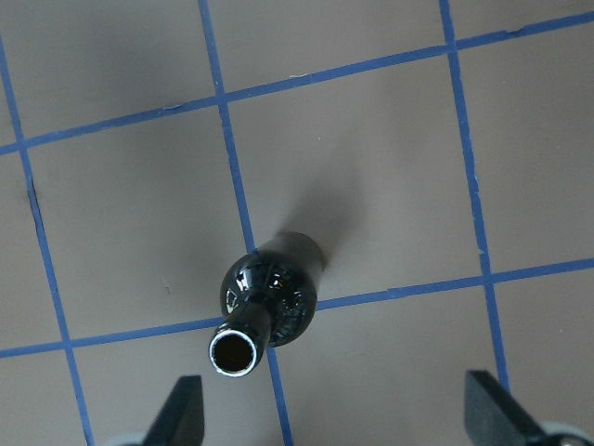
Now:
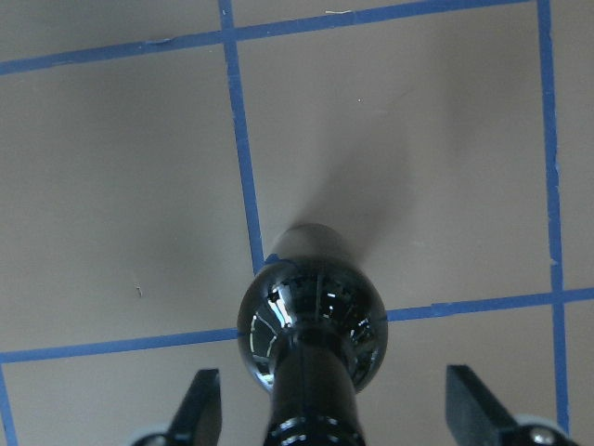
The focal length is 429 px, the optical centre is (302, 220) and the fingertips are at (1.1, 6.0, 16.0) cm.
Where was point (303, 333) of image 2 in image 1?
[252, 295]
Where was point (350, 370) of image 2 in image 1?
[277, 318]
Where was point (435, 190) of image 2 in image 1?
[382, 202]
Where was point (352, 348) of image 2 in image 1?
[283, 308]
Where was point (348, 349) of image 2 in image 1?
[280, 308]
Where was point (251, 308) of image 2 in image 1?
[228, 285]
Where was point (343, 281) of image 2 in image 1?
[287, 267]
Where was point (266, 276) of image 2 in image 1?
[238, 264]
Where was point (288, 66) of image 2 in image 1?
[265, 117]
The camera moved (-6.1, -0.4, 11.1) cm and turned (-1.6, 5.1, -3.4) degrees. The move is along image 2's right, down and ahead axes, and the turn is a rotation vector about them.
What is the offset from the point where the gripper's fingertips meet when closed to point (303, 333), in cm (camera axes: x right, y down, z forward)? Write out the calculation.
Match in image 1: (252, 295)
Lens distortion: small
Without the rotation = (252, 295) rotated by (1.6, -5.1, 3.4) degrees = (209, 279)
Disparity in x = 209 - 303 = -94 px
Pixels from centre = 209 - 302 = -93 px
Depth = (focal length × move right - pixels from centre × move ahead) / disparity = (429 × (-6.1) - (-93) × 11.1) / (-94) = (-2616.9 - (-1032.3)) / (-94) = -1584.6 / (-94) = 16.9 cm
Right of the camera = (x - centre x) × depth / focal length = (303 - 302) × 16.9 / 429 = 0.0 cm
Down from the camera = (y - centre y) × depth / focal length = (333 - 220) × 16.9 / 429 = 4.5 cm
Offset = (right, down, depth) - fingertips = (0.0, 4.5, 16.9) - (1.1, 6.0, 16.0) = (-1.1, -1.5, 0.9) cm
Is that point where the fingertips would close? maybe
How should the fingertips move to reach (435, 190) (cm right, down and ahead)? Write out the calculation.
Match in image 1: (382, 202)
Lens distortion: small
Without the rotation = (382, 202) rotated by (1.6, -5.1, 3.4) degrees = (344, 194)
Disparity in x = 344 - 435 = -91 px
Pixels from centre = 344 - 302 = 42 px
Depth = (focal length × move right - pixels from centre × move ahead) / disparity = (429 × (-6.1) - 42 × 11.1) / (-91) = (-2616.9 - 466.2) / (-91) = -3083.1 / (-91) = 33.9 cm
Right of the camera = (x - centre x) × depth / focal length = (435 - 302) × 33.9 / 429 = 10.5 cm
Down from the camera = (y - centre y) × depth / focal length = (190 - 220) × 33.9 / 429 = -2.4 cm
Offset = (right, down, depth) - fingertips = (10.5, -2.4, 33.9) - (1.1, 6.0, 16.0) = (9.4, -8.4, 17.9) cm
Is that point where the fingertips would close? no
